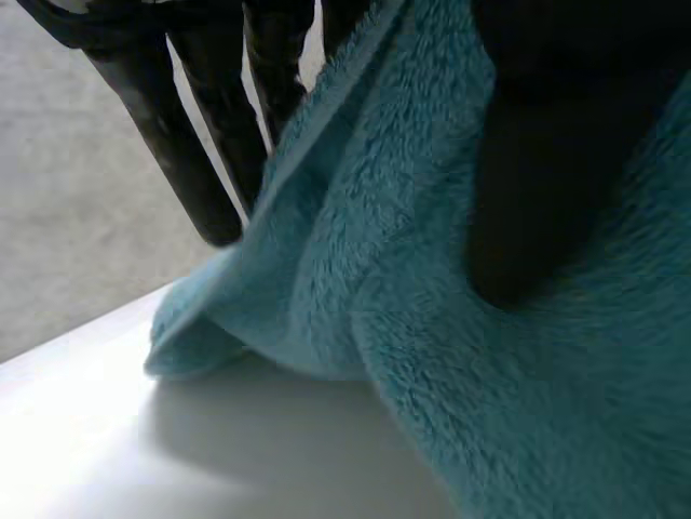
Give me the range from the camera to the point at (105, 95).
689 mm.

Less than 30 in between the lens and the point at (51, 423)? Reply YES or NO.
YES.

